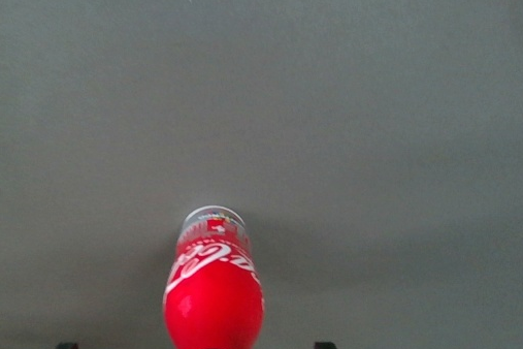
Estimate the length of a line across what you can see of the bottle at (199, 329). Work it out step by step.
True span ≈ 4.1 cm
Opposite edges: (167, 329), (260, 329)
Apparent span = 260 - 167 = 93 px
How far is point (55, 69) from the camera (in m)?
0.273
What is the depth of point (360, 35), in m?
0.271
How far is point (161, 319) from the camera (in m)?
0.324
